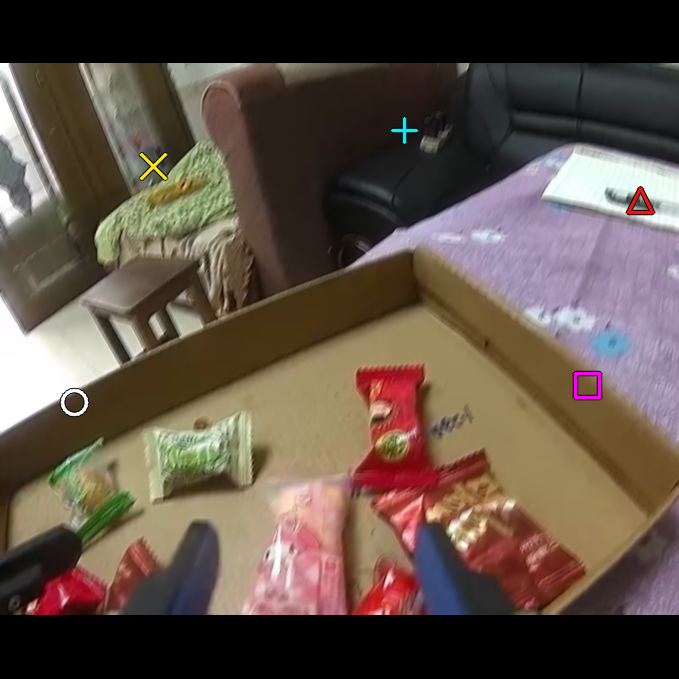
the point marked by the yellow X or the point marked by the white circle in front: point marked by the white circle
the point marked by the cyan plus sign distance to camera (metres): 1.45
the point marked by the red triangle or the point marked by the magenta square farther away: point marked by the red triangle
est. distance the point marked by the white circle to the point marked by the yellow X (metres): 3.16
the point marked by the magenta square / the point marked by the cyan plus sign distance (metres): 1.47
